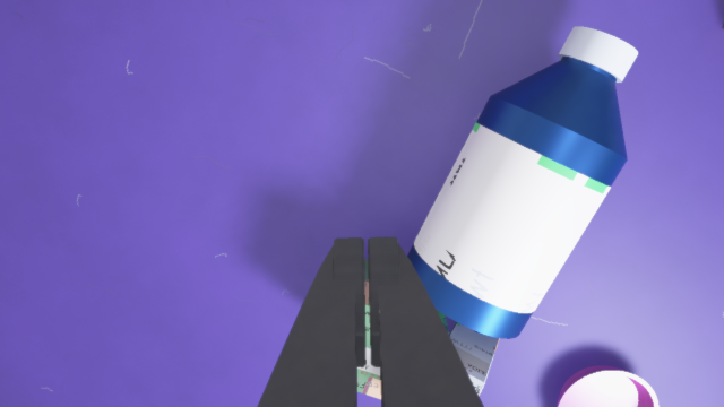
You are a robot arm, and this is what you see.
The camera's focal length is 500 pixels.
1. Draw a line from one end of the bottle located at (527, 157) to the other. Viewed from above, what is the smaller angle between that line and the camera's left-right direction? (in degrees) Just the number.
65
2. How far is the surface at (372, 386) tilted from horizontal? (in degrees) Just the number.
0
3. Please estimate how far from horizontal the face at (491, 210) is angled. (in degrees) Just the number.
30
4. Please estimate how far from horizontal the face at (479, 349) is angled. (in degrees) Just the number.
90
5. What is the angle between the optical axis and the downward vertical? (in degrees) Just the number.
15
